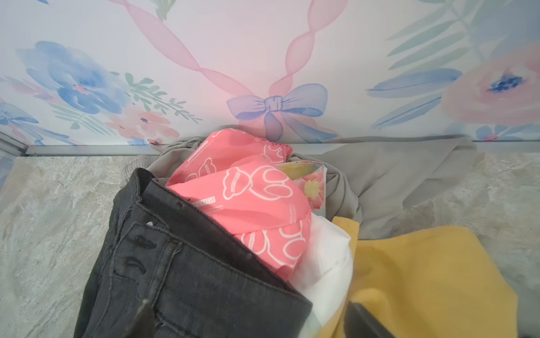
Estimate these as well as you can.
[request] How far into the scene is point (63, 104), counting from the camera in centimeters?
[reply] The camera is 39.3 cm from point (63, 104).
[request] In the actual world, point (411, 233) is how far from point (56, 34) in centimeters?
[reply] Around 47.2 cm.
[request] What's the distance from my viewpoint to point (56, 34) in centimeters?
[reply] Somewhere near 27.2 cm.
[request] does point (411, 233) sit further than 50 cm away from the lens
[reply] No
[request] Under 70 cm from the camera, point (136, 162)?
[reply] Yes
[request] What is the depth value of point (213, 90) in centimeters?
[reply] It's 33.0 cm away.
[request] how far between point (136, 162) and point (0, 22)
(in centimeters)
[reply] My estimate is 24.7 cm.
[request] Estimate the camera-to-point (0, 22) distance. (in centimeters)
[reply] That's 26.3 cm.
